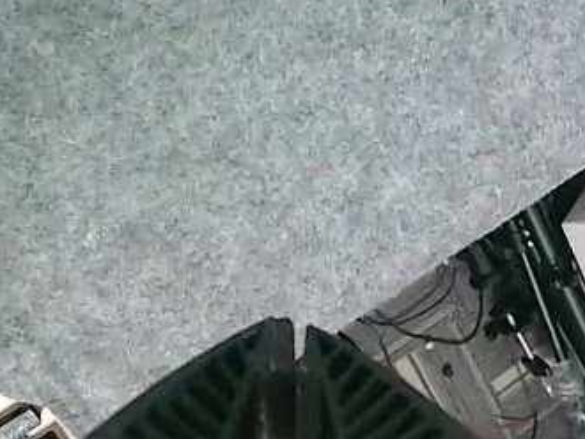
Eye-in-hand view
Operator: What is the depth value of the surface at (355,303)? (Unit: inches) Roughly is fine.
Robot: 12 inches.
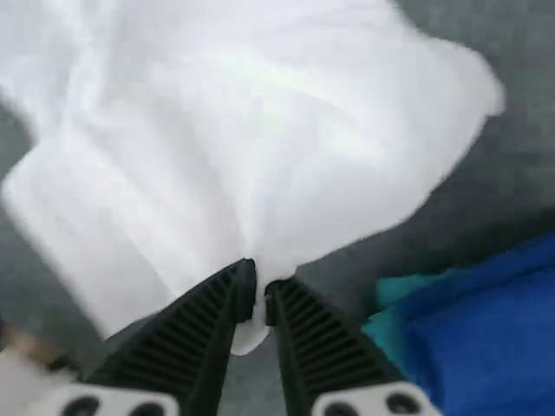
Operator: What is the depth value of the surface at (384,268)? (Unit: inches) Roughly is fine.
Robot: 10 inches.
